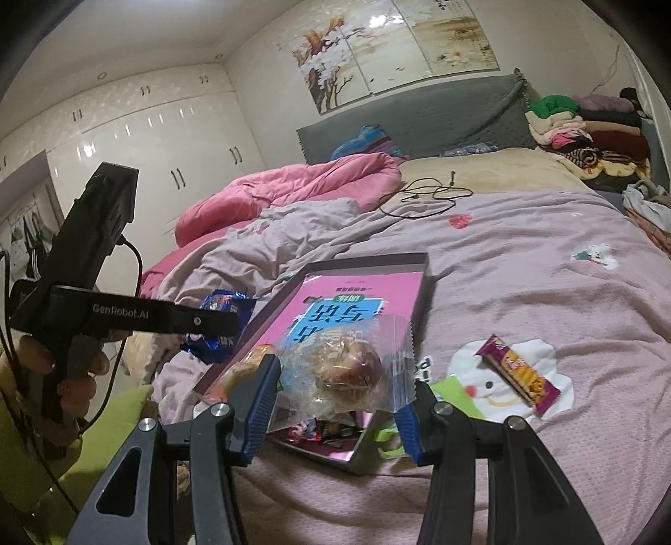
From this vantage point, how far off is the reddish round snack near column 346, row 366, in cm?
Close to 9.9cm.
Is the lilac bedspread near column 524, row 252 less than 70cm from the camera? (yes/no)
Yes
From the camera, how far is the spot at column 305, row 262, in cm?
It's about 50.8cm away.
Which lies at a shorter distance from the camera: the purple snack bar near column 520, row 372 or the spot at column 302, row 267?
Pretty sure it's the purple snack bar near column 520, row 372.
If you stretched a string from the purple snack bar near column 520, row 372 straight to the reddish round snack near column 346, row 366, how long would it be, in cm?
Roughly 16.6cm in a straight line.
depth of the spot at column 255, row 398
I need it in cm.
Somewhere near 8.4cm.
